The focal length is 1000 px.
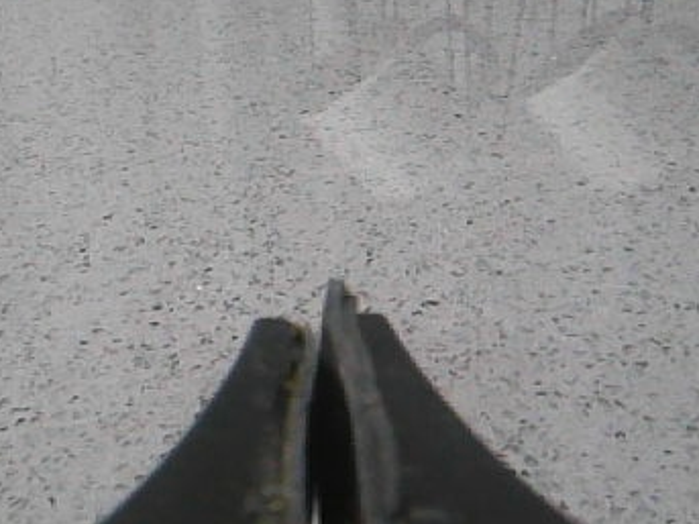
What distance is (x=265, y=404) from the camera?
3.81 inches

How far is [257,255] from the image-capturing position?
0.29 metres

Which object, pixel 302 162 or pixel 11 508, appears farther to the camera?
pixel 302 162

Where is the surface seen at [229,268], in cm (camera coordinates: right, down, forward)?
(-3.4, 0.2, 28.3)

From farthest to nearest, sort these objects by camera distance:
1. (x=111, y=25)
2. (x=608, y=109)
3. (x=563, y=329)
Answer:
(x=111, y=25) → (x=608, y=109) → (x=563, y=329)

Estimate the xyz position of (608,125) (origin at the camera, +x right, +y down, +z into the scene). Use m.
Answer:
(0.092, -0.049, 0.357)

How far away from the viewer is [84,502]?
0.689ft

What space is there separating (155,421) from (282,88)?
7.76 inches

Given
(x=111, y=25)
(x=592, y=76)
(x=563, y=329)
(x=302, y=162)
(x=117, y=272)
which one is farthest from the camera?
(x=111, y=25)

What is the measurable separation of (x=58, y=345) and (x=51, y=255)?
4.6cm

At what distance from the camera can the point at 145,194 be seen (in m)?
0.32

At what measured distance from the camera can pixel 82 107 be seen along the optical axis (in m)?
0.39

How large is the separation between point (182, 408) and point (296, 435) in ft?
0.48

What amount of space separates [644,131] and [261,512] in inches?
11.93

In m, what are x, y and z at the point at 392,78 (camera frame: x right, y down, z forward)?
(0.018, -0.074, 0.401)

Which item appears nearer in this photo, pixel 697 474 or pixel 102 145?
pixel 697 474

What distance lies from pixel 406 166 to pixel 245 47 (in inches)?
5.50

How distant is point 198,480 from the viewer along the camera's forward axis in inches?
3.21

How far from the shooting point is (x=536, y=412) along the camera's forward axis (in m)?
0.23

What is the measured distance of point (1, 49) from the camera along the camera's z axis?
449 mm

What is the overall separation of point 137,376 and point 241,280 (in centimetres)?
4.6

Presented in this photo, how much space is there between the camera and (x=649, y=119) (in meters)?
0.36

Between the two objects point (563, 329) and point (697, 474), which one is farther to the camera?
point (563, 329)
